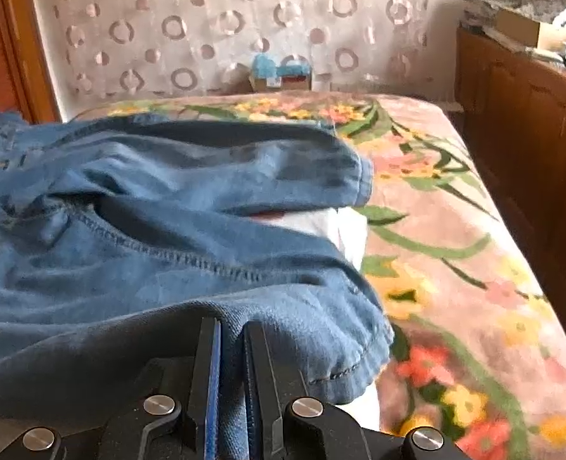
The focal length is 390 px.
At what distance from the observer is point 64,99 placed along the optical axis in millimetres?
2141

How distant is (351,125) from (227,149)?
2.960ft

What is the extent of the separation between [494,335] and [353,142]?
2.422ft

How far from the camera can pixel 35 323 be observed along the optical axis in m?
0.220

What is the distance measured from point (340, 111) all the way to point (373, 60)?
2.790 ft

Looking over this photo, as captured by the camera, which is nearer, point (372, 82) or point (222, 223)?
point (222, 223)

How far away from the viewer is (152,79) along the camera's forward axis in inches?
82.22

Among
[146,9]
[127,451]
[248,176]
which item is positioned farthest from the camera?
[146,9]

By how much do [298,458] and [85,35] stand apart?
248.6cm

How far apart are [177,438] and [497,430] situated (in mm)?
485

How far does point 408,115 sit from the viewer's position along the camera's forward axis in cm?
130.8

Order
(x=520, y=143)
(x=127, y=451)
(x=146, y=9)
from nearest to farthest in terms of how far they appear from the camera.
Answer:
(x=127, y=451), (x=520, y=143), (x=146, y=9)

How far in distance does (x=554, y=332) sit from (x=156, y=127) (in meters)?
0.683

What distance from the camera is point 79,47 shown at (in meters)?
1.946

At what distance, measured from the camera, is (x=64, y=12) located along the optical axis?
180.4 centimetres

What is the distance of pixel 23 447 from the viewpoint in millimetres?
55

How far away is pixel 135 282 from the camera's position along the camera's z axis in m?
0.253

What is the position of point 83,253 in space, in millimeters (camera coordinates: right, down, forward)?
(-157, 19, 282)

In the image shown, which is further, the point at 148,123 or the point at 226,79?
the point at 226,79

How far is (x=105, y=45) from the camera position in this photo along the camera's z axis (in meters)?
1.953

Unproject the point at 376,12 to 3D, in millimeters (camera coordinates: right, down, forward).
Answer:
(533, -1139, 1810)

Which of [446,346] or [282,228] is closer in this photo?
[282,228]

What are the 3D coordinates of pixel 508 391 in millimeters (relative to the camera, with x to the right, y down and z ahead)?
(315, 216, 437)
